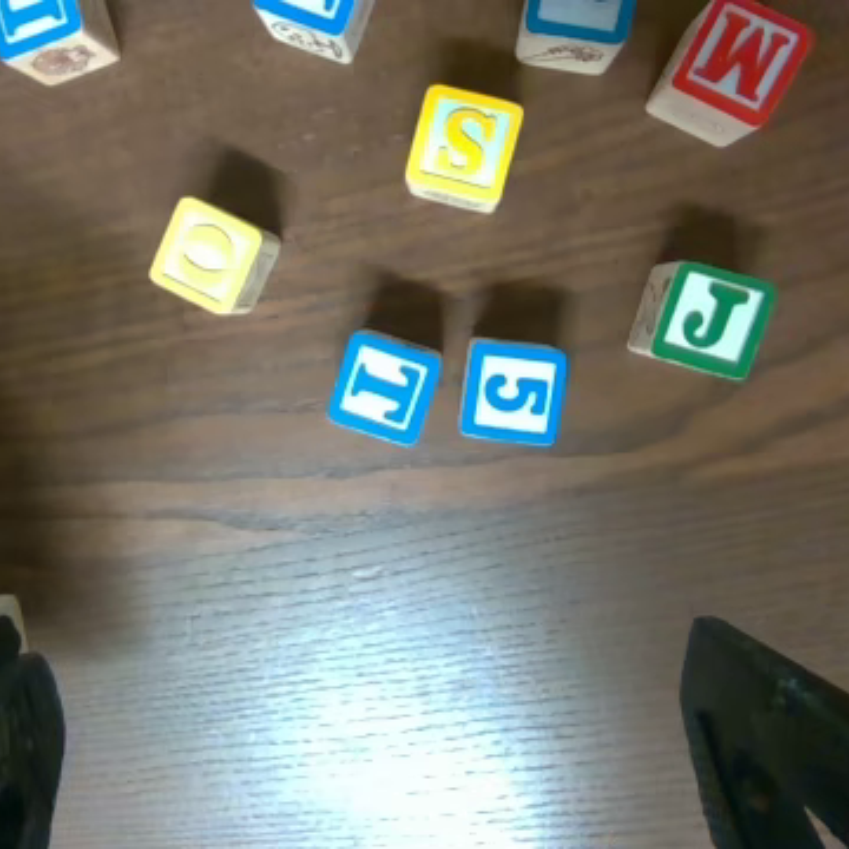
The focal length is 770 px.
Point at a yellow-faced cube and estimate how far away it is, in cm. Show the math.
Position in the image: (472, 121)
Opposite edges: (450, 203), (477, 95)
Apparent span = sqrt((477 - 450)^2 + (203 - 95)^2) = 111 px
Physical span ≈ 3.2 cm
Distance = focal length * physical span / apparent span = 770 * 3.2 / 111 = 22.2 cm
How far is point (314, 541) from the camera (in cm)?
28.8
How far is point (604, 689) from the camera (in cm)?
28.1
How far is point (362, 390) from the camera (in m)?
0.245
